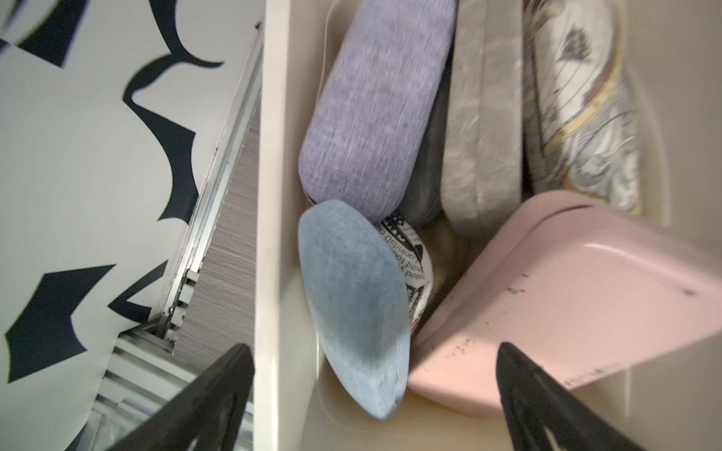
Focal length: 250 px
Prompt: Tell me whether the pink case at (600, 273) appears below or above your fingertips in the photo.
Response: The pink case at (600, 273) appears above the fingertips in the photo.

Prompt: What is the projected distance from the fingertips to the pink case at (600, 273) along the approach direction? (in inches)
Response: 0.4 inches forward.

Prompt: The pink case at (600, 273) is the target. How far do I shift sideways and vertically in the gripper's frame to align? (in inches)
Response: You'd move 3.3 inches to the right and 1.2 inches up.

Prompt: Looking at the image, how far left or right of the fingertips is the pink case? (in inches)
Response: Estimate: 3.3 inches to the right.

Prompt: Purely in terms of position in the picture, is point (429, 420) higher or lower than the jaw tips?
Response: Point (429, 420) is lower in the picture.

